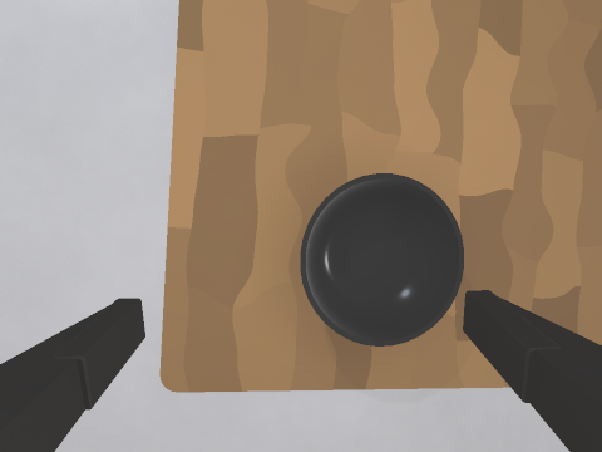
Query: Let me check the distance from the spot at pixel (270, 19) to the bowl at (381, 259). Use cm.
Result: 15.4 cm
Query: Tell me how far into the scene the bowl at (381, 259) sits, measured from the camera. Use cm.
Result: 24.4 cm
Query: I'd like the distance from the camera to the spot at pixel (419, 344). Use cm.
Result: 25.4 cm
Query: how far apart the spot at pixel (348, 315) and the spot at pixel (419, 344)
Use cm.
Result: 5.8 cm
Query: how far apart the spot at pixel (20, 55) and the spot at pixel (208, 19)
Use cm.
Result: 10.1 cm
Query: what's the real distance the spot at pixel (137, 417) to the spot at pixel (258, 68)
Use cm.
Result: 20.8 cm
Query: What's the camera depth reading for the spot at pixel (20, 55), in cm?
Result: 21.0 cm
